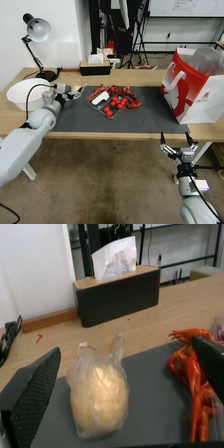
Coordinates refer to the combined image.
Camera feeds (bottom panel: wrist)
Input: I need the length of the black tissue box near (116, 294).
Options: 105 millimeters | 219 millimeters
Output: 219 millimeters
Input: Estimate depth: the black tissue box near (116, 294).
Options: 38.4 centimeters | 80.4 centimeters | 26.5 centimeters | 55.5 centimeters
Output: 38.4 centimeters
